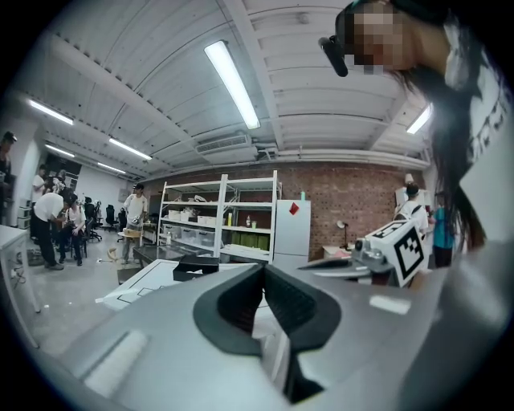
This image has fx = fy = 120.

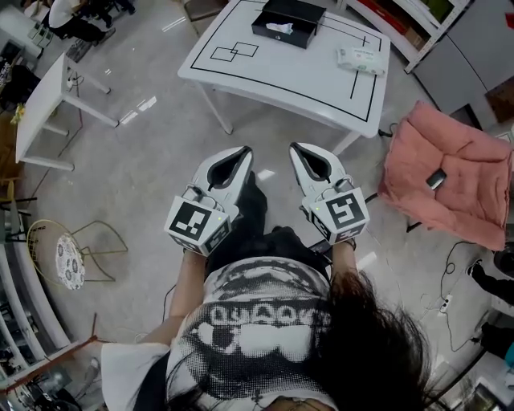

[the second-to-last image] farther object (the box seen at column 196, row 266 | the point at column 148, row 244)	The point at column 148, row 244.
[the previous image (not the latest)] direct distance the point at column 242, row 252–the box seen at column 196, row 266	1.38 m.
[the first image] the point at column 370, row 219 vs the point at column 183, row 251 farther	The point at column 370, row 219.
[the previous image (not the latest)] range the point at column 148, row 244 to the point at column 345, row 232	5.65 m.
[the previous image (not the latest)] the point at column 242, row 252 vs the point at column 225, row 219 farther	The point at column 225, row 219.
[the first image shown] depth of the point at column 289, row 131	2.18 m.
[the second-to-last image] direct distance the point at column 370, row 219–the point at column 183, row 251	3.42 m.
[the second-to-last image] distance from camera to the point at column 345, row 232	2.04 m.
